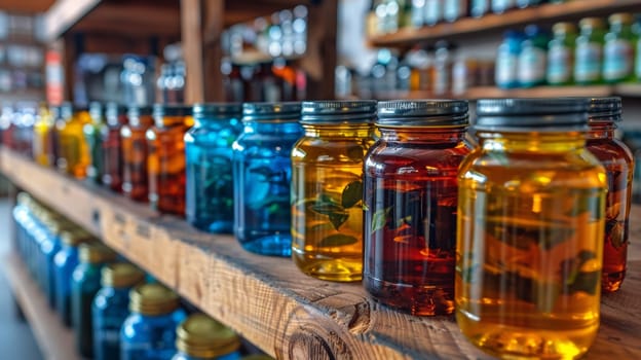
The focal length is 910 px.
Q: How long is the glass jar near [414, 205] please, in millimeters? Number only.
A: 147
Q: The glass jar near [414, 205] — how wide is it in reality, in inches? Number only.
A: 2.5
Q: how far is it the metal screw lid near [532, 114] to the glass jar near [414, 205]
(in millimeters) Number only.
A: 114
